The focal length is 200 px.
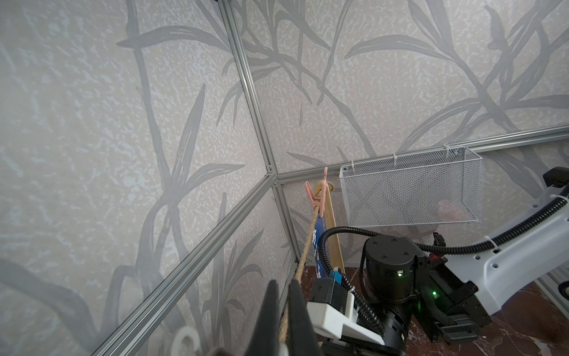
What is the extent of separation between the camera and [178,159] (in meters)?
0.430

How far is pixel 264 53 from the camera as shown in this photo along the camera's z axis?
2.202 feet

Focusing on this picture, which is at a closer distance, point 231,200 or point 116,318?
point 116,318

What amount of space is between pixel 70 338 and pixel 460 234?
3.189 ft

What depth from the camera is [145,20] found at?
1.298 feet

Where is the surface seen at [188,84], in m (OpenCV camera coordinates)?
(-0.228, -0.209, 0.480)

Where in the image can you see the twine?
[308, 246]

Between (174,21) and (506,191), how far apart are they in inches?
39.43

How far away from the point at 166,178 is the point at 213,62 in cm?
35.7

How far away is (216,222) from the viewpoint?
0.512 metres

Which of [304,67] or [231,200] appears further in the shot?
[304,67]

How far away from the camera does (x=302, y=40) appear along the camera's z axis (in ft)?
2.050

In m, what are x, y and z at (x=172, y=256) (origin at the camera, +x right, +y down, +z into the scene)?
(-0.216, 0.146, 0.390)

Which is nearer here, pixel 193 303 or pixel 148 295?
pixel 148 295

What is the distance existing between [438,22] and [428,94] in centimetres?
16.3

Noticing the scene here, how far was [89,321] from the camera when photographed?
269mm

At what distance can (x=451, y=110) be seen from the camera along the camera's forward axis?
1.874ft

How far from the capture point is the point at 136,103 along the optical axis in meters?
0.360
